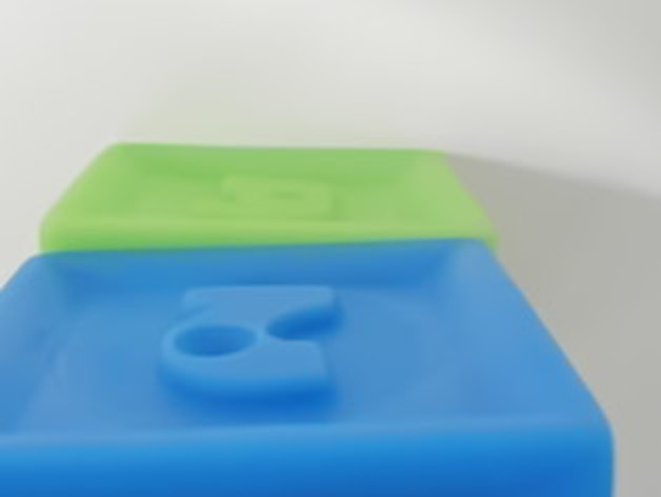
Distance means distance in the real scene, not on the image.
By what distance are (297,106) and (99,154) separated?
3.2cm

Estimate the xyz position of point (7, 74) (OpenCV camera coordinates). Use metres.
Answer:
(-0.051, -0.027, 0.168)

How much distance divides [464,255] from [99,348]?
0.149 ft

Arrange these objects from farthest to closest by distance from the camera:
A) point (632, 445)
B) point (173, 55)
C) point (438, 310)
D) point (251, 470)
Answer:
point (632, 445), point (173, 55), point (438, 310), point (251, 470)

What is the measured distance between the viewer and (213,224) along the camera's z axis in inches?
4.96

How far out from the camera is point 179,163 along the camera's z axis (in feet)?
0.529

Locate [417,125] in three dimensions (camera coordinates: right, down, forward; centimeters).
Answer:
(1.4, -2.0, 17.2)

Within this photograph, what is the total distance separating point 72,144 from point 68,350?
83mm

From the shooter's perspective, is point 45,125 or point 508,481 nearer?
point 508,481

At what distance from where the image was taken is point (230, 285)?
0.370ft

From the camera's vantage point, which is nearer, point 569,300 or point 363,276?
point 363,276

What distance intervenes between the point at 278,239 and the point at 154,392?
4.3 cm

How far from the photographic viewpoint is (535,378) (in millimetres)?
87

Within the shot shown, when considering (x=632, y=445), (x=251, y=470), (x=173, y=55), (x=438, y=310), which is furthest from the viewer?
(x=632, y=445)

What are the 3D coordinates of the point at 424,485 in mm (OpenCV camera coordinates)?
(7, 17, 77)

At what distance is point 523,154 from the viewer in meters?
0.174

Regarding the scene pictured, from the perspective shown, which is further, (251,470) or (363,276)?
(363,276)

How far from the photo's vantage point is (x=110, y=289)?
0.110 meters

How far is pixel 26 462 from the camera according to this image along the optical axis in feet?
0.246

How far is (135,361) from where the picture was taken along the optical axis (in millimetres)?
92

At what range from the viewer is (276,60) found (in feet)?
0.554

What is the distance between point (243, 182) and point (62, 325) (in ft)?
0.181

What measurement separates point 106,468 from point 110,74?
10.4 centimetres
